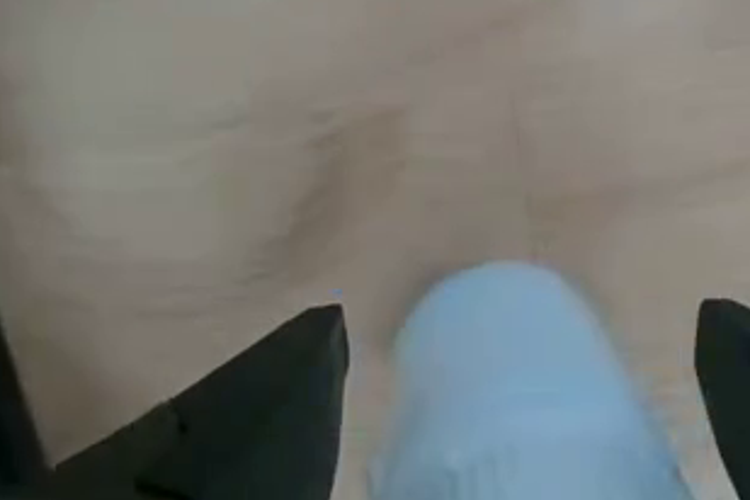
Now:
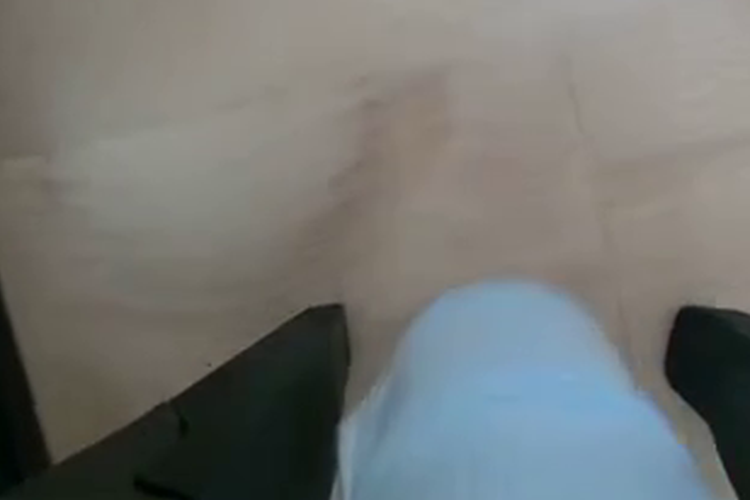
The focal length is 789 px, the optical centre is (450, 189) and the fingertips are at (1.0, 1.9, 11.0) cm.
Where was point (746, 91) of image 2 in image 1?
[675, 143]
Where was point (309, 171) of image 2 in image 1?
[272, 192]
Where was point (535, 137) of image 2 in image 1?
[482, 173]
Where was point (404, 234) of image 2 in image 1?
[358, 252]
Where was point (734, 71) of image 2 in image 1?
[666, 125]
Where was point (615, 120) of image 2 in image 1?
[555, 163]
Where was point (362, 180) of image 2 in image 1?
[322, 203]
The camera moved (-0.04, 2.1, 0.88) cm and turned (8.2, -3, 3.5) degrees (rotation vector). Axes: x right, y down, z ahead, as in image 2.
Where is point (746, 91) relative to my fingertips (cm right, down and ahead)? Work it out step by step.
Same point in image 1: (675, 143)
Lens distortion: small
Corrected for the turn = (675, 143) rotated by (-8.2, 3, -3.5) degrees = (721, 241)
Shift in y = 241 - 91 = 150 px
Pixels from centre = 241 - 189 = 52 px
Depth = (focal length · move down - pixels from centre · move ahead) / shift = (789 · 2.1 - 52 · 0.88) / 150 = (1656.9 - 45.76) / 150 = 1611.14 / 150 = 10.7 cm
Right of the camera = (x - centre x) · depth / focal length = (746 - 450) · 10.7 / 789 = 4.0 cm
Down from the camera = (y - centre y) · depth / focal length = (91 - 189) · 10.7 / 789 = -1.3 cm
Offset = (right, down, depth) - fingertips = (4.0, -1.3, 10.7) - (1.0, 1.9, 11.0) = (3.0, -3.2, -0.3) cm
Would the fingertips close on that exact spot? no
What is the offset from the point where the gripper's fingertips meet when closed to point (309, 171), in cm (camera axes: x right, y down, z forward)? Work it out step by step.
Same point in image 1: (272, 192)
Lens distortion: small
Corrected for the turn = (272, 192) rotated by (-8.2, 3, -3.5) degrees = (317, 315)
Shift in y = 315 - 171 = 144 px
Pixels from centre = 315 - 189 = 126 px
Depth = (focal length · move down - pixels from centre · move ahead) / shift = (789 · 2.1 - 126 · 0.88) / 144 = (1656.9 - 110.88) / 144 = 1546.02 / 144 = 10.7 cm
Right of the camera = (x - centre x) · depth / focal length = (309 - 450) · 10.7 / 789 = -1.9 cm
Down from the camera = (y - centre y) · depth / focal length = (171 - 189) · 10.7 / 789 = -0.2 cm
Offset = (right, down, depth) - fingertips = (-1.9, -0.2, 10.7) - (1.0, 1.9, 11.0) = (-2.9, -2.1, -0.3) cm
Would the fingertips close on that exact spot? no
